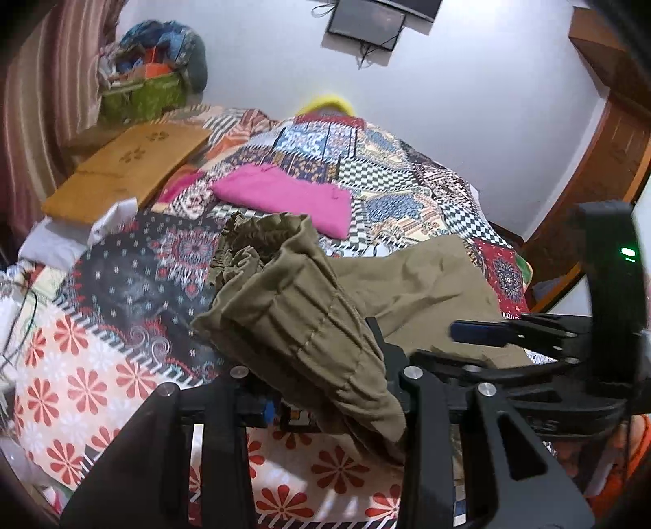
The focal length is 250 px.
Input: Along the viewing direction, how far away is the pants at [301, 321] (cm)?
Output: 6.7 centimetres
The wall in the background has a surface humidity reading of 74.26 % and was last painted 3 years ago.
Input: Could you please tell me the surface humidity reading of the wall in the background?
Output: The wall's surface humidity reading is 74.26 %.
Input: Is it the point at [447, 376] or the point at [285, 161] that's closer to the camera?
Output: the point at [447, 376]
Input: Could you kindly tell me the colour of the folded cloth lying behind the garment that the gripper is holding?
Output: The folded cloth is pink.
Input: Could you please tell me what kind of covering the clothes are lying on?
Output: They are lying on a patchwork-style patterned cloth with many different prints.
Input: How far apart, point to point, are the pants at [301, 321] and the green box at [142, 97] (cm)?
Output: 157.7 centimetres
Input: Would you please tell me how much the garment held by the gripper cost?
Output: I'm sorry, but I can't tell its price from the photo.
